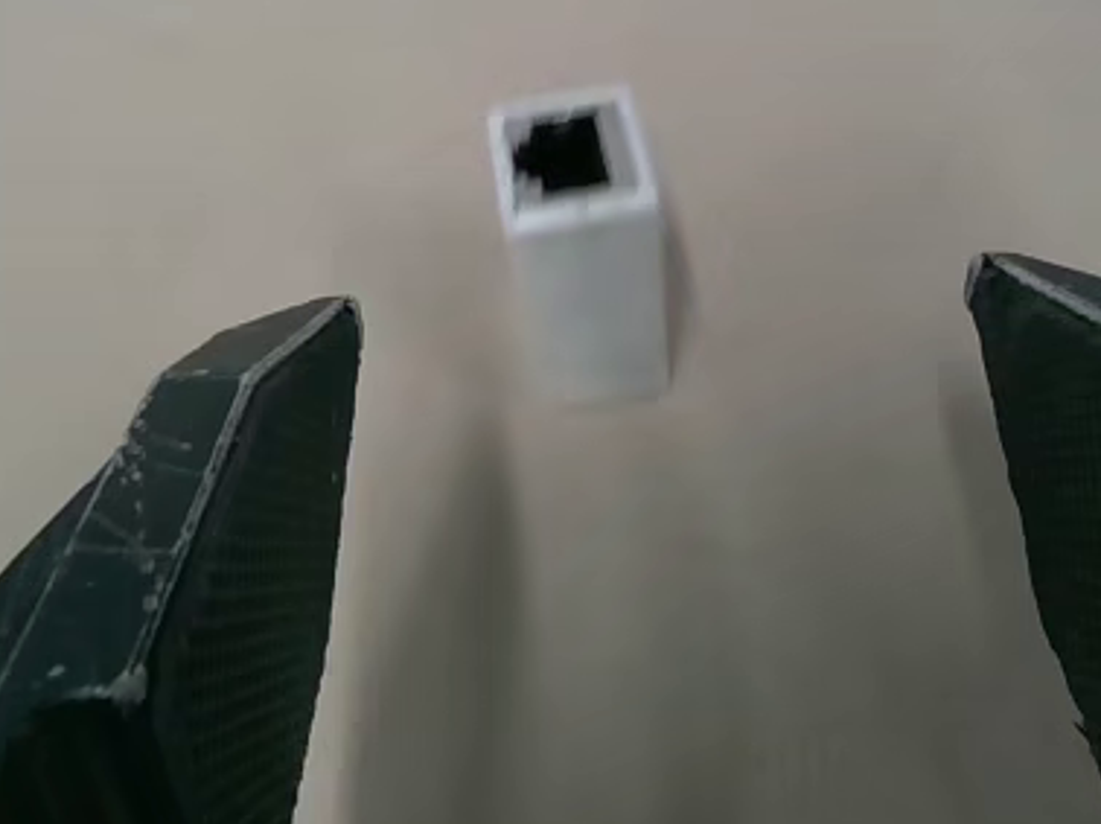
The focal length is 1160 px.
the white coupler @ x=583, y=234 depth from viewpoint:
11 centimeters
